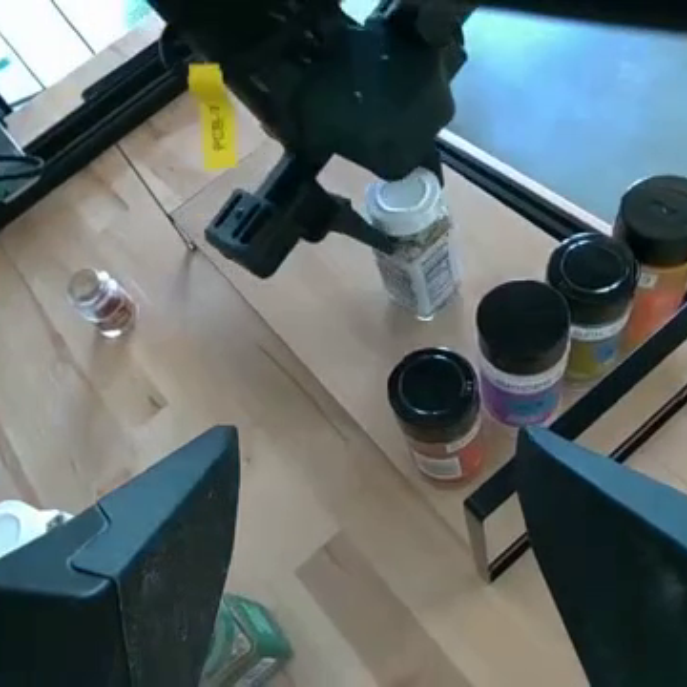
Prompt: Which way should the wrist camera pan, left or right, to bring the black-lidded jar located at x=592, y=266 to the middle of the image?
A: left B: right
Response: B

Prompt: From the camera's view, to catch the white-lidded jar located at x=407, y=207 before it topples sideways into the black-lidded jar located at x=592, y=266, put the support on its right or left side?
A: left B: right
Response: B

